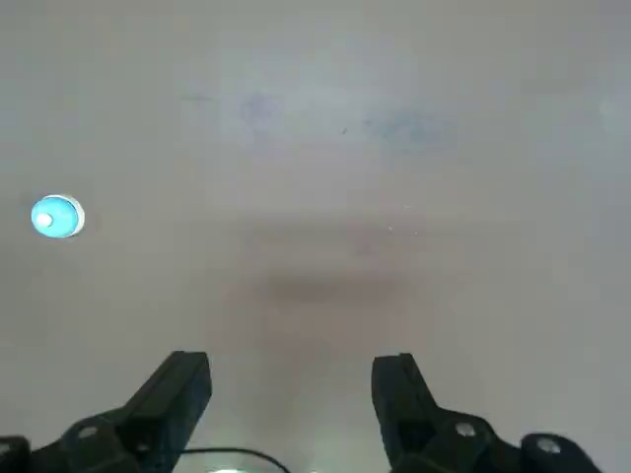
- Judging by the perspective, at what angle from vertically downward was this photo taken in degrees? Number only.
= 12
